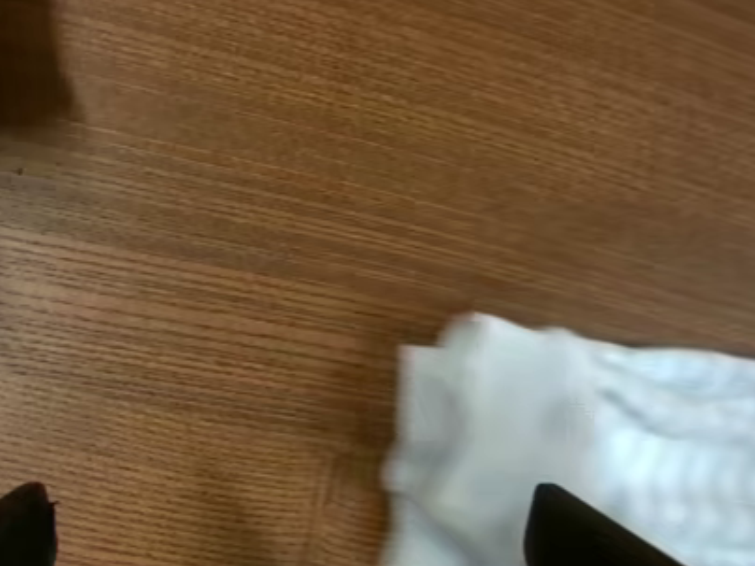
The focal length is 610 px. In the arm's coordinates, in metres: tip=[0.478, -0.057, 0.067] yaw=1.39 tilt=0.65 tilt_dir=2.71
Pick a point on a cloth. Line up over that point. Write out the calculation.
Cloth: pixel (726, 449)
Going straight down, the gripper lands at: (242, 466)
Gap right in the picture ≈ 0.160 m
Gap up in the picture ≈ 0.003 m
Picture right, in the arm's axes = (cos(yaw), sin(yaw)) = (cos(1.39), sin(1.39)) = (0.180, 0.984)
Picture up, in the arm's axes = (-sin(yaw), cos(yaw)) = (-0.984, 0.180)
Move = gap right × picture right + gap up × picture up = 0.160 × (0.180, 0.984) + 0.003 × (-0.984, 0.180) = (0.026, 0.158) m
Target = tip + move = (0.478, -0.057) + (0.026, 0.158) = (0.504, 0.101) m
Length of the move = √(0.026² + 0.158²) = 0.160 m
Lined up to begin with (within 0.02 m)? 0.160 ≥ 0.02, so no
